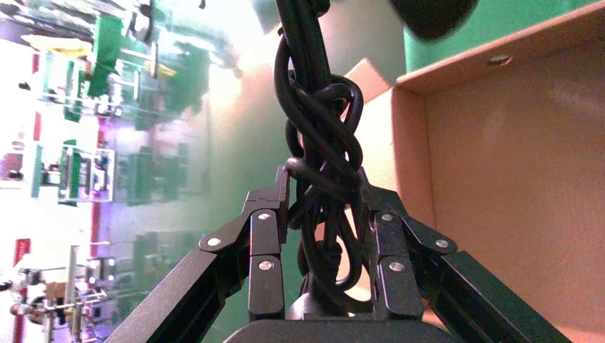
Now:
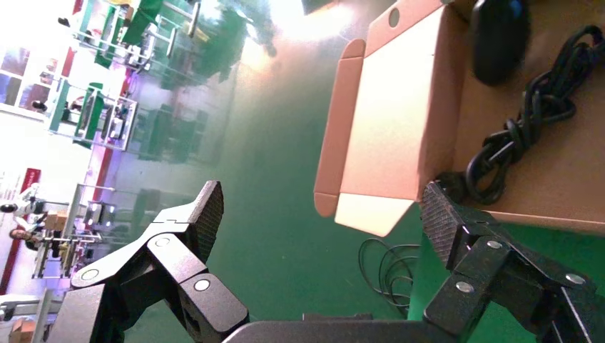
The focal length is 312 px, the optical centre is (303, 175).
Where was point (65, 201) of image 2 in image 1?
[62, 265]
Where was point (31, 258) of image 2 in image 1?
[36, 332]
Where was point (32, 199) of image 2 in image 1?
[26, 271]
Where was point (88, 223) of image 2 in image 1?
[89, 281]
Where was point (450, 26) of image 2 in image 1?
[403, 106]
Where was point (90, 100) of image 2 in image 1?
[66, 159]
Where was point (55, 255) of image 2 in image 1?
[62, 322]
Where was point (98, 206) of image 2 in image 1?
[97, 262]
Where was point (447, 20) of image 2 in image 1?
[398, 102]
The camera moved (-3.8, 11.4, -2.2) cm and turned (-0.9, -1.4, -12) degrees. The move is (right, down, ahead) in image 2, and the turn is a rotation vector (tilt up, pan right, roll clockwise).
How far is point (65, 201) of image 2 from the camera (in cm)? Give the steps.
In image 1: (62, 265)
Lens distortion: small
With the camera's turn undone = (62, 265) rotated by (0.9, 1.4, 12) degrees = (62, 208)
Shift in y = 208 - 201 = 7 px, too small to triangulate
Estimated depth ~ 587.2 cm
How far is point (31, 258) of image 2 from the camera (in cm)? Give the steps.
In image 1: (36, 332)
Lens distortion: small
With the camera's turn undone = (36, 332) rotated by (0.9, 1.4, 12) degrees = (25, 266)
Shift in y = 266 - 258 = 8 px, too small to triangulate
Estimated depth ~ 558.0 cm
